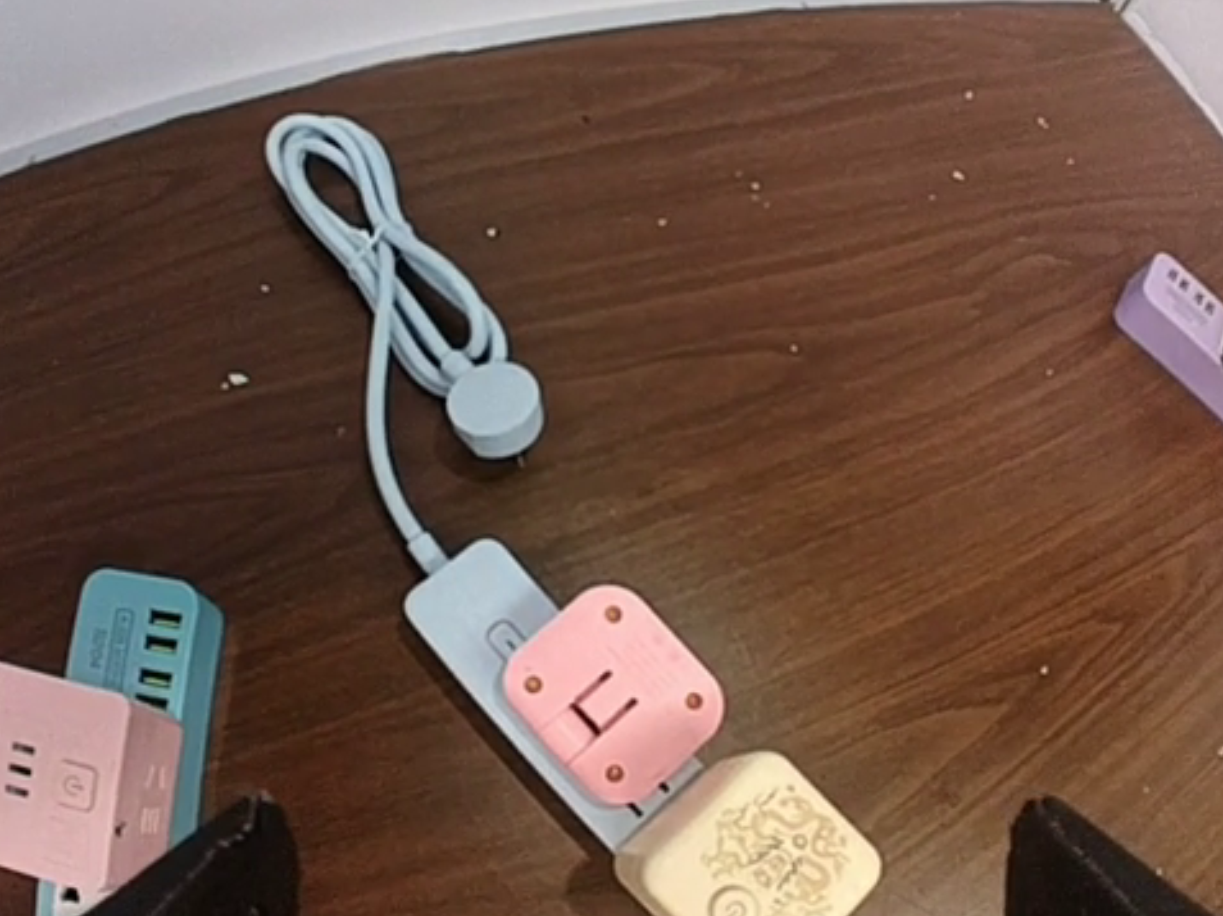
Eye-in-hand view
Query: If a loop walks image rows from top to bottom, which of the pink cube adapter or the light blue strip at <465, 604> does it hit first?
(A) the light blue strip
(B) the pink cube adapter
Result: (A) the light blue strip
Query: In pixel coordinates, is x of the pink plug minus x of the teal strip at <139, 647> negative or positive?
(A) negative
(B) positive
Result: (B) positive
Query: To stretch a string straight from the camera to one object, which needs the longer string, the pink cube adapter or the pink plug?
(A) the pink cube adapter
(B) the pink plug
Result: (B) the pink plug
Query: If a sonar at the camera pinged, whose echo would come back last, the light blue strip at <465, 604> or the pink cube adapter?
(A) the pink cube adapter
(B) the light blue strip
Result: (B) the light blue strip
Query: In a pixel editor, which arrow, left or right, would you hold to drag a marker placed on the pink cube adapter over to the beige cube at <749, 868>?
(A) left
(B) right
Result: (B) right
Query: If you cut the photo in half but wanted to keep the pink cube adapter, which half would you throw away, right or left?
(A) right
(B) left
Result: (A) right
